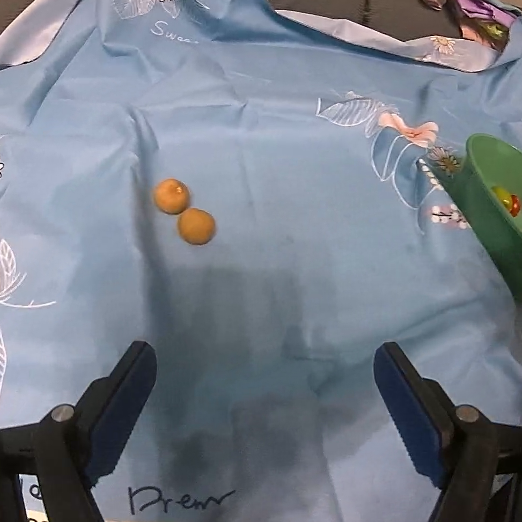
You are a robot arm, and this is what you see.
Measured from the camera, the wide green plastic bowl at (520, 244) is 215 mm away.
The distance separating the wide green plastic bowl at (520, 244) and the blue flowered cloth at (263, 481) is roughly 257 mm.
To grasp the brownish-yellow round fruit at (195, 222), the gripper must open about 26 mm.
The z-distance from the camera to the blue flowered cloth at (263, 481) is 136 mm.
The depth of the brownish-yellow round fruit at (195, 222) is 224 mm.
